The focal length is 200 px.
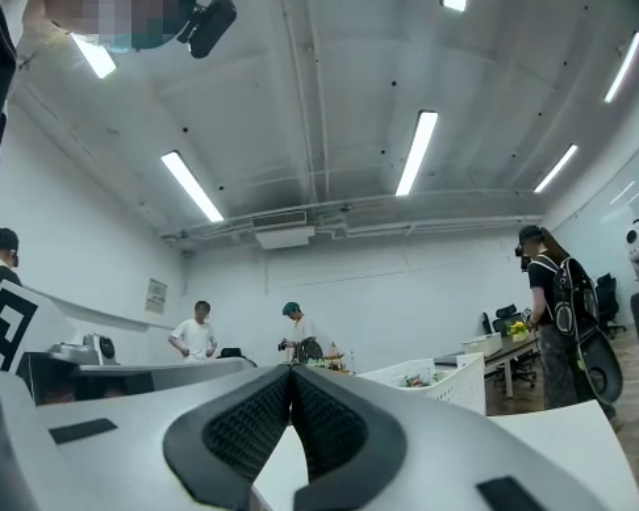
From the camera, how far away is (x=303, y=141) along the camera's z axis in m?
2.372

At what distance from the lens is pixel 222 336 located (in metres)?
3.000

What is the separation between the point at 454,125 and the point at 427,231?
1.789 meters

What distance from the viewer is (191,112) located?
5.478ft

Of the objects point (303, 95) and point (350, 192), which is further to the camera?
point (350, 192)

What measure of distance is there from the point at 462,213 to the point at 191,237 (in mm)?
5214

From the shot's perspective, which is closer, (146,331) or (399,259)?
(146,331)

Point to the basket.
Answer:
[451, 384]

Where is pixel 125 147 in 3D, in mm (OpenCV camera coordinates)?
(-2377, -1419, 1622)

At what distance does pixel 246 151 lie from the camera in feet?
7.638

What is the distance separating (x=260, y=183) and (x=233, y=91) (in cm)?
131.0

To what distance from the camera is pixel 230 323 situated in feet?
10.179

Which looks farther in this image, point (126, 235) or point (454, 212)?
point (454, 212)

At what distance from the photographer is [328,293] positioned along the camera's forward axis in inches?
130.60

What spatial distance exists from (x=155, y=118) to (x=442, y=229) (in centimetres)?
457.3

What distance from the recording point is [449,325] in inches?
118.90

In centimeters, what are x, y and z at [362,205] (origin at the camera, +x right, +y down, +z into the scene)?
(74.6, -86.2, 338.2)

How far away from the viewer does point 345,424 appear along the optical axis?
0.266ft
